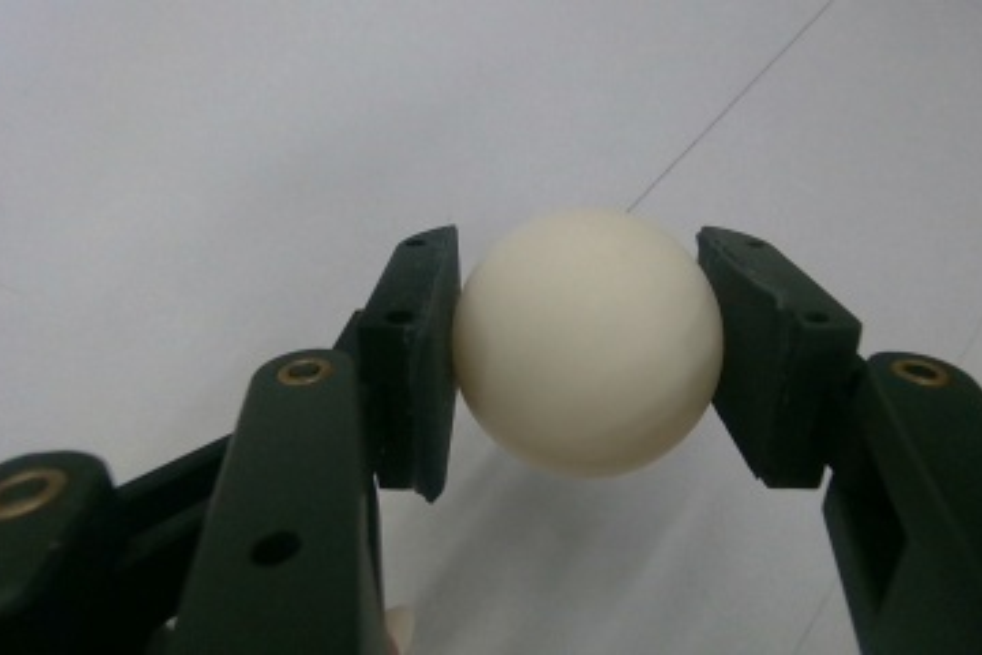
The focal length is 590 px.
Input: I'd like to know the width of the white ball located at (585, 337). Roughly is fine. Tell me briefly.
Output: Around 44 mm, I'd say.
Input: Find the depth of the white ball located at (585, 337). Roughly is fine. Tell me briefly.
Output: That's 86 mm.
